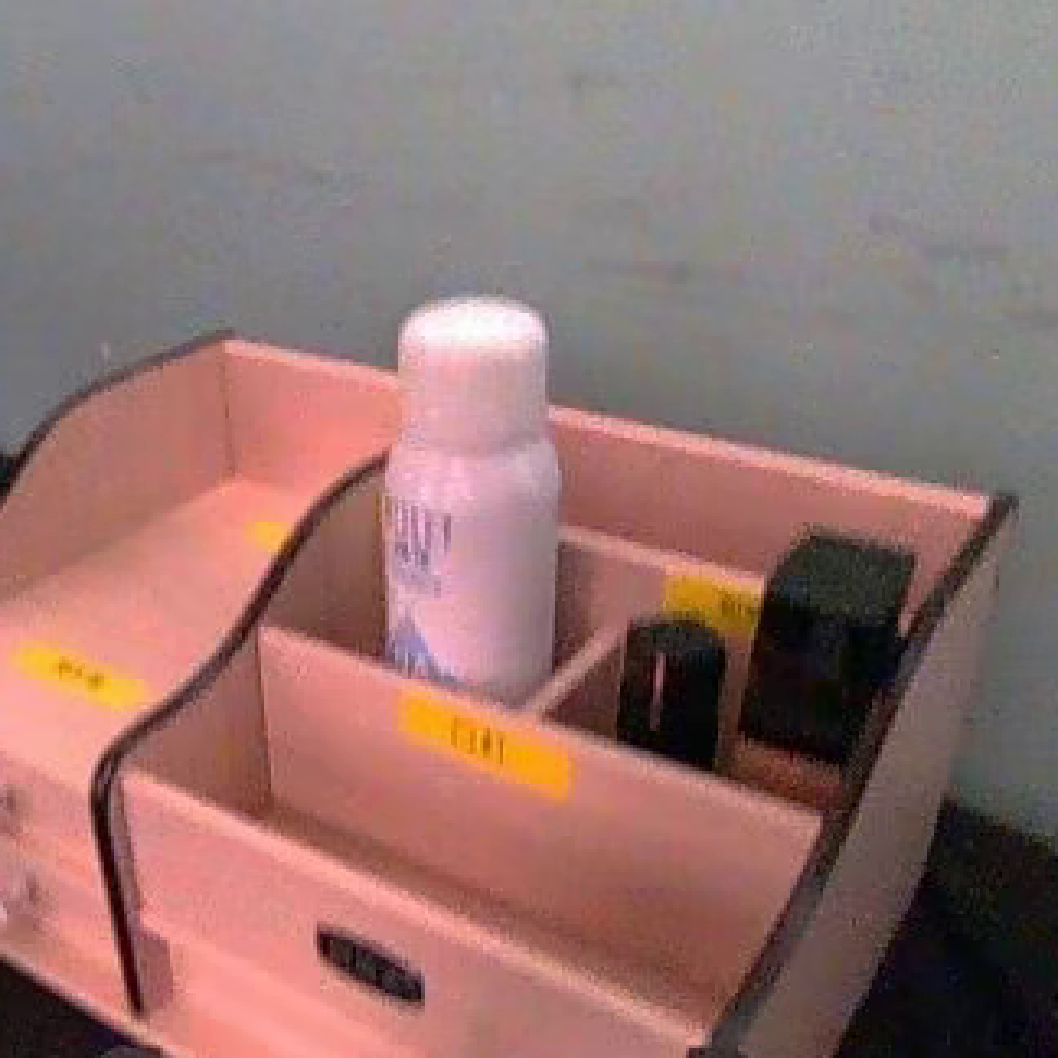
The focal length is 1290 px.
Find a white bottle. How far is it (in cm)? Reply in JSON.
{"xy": [471, 524], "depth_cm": 31.0}
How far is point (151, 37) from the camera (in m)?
0.54
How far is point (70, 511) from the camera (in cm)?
43.5
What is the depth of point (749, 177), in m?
0.41
